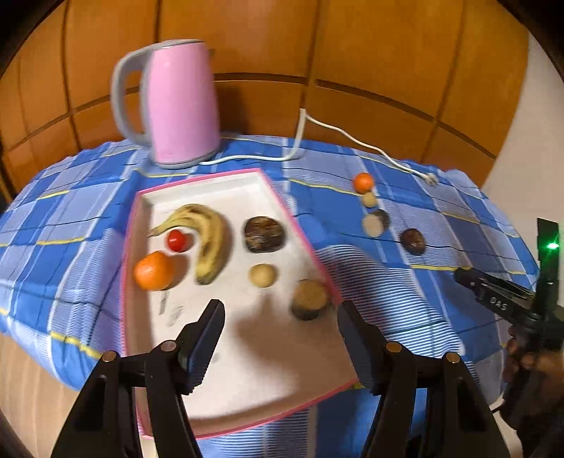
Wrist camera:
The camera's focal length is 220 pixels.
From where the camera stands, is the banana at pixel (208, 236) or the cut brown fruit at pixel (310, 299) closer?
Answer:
cut brown fruit
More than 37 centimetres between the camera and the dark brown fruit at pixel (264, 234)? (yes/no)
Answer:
No
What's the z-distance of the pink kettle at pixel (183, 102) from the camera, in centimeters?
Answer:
27.1
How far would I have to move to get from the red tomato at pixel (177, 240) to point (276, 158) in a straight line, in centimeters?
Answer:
26.3
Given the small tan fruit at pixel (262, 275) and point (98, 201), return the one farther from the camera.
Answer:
point (98, 201)
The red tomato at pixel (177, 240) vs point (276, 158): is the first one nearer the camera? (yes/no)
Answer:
Yes
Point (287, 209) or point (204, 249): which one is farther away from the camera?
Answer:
point (287, 209)
